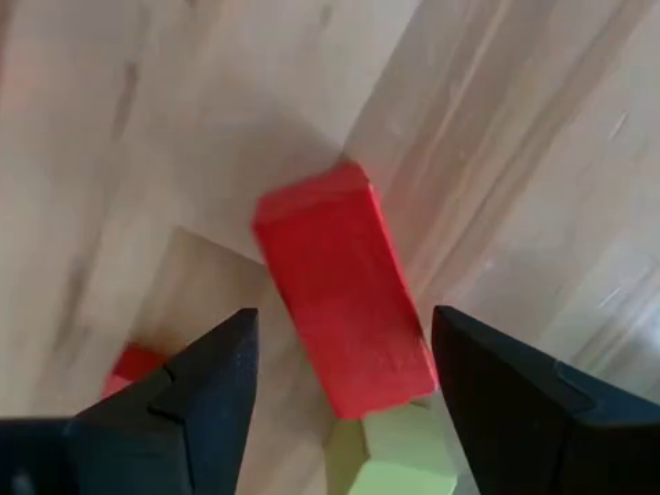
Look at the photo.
**Estimate how far the spot at (475, 283) lies from the spot at (30, 172) in the physical scene.
a: 23.9 centimeters b: 7.8 centimeters c: 41.9 centimeters d: 13.6 centimeters**
d

**nearer the camera? the spot at (312, 323) or the spot at (475, 283)
a: the spot at (475, 283) b: the spot at (312, 323)**
b

**How much more depth does the spot at (186, 288) have than the spot at (91, 48)?
a: 0.6 centimeters b: 1.3 centimeters c: 2.5 centimeters d: 0.3 centimeters**
c

**Report the depth value at the spot at (407, 310).
a: 7.2 centimeters b: 10.9 centimeters**
b

**Camera distance of the spot at (30, 172)?
a: 6.4 centimeters b: 42.1 centimeters c: 12.0 centimeters d: 22.4 centimeters**
c

**I'd like to know the distance between the spot at (312, 323) and the spot at (329, 58).
a: 6.9 centimeters b: 3.3 centimeters**
a

**What is the distance between the camera and the spot at (329, 58)?
a: 71.8 centimeters b: 21.4 centimeters c: 39.2 centimeters d: 11.7 centimeters**
d

